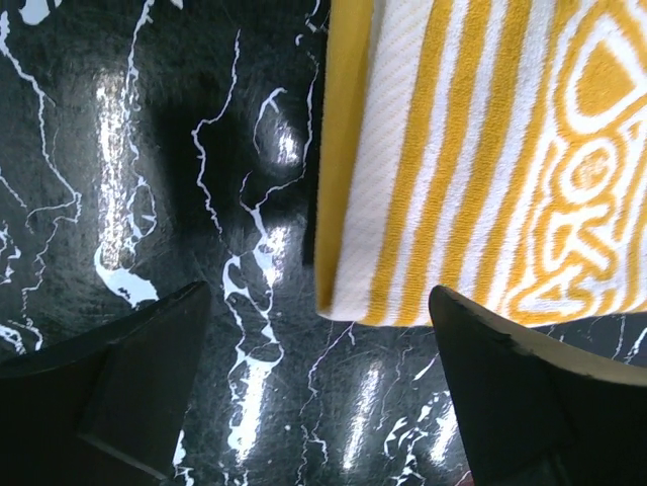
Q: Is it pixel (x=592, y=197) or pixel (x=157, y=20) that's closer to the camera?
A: pixel (x=157, y=20)
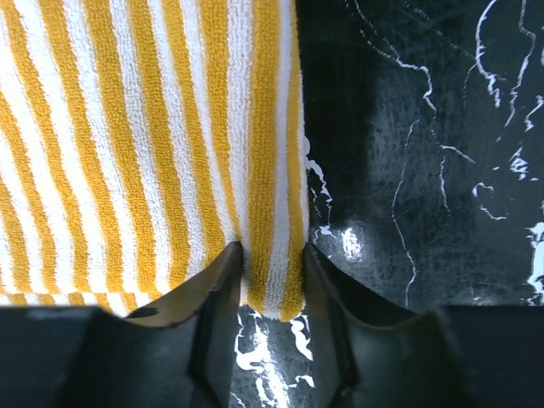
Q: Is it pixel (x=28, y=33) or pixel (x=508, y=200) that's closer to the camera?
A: pixel (x=28, y=33)
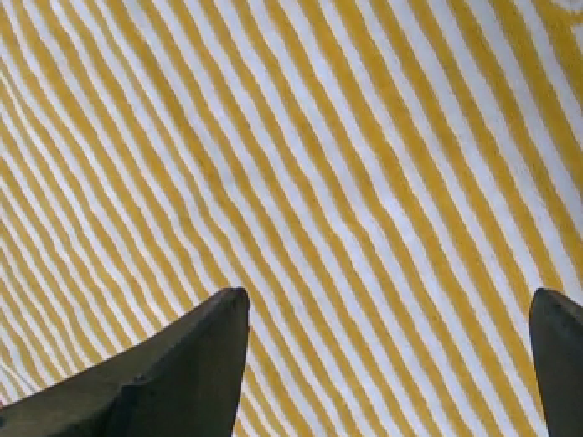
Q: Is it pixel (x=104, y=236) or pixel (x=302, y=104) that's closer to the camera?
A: pixel (x=302, y=104)
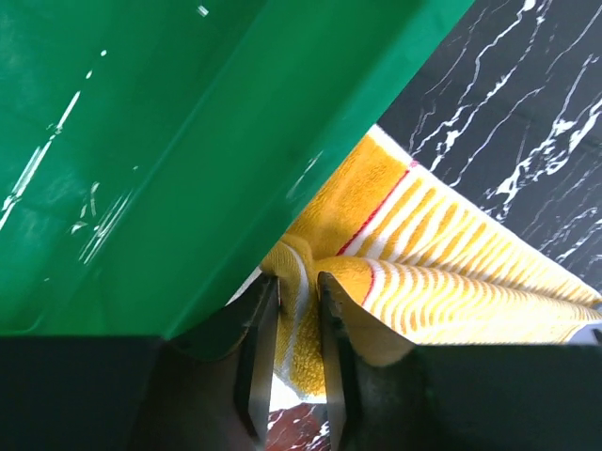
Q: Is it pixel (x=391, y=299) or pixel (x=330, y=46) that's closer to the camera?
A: pixel (x=330, y=46)
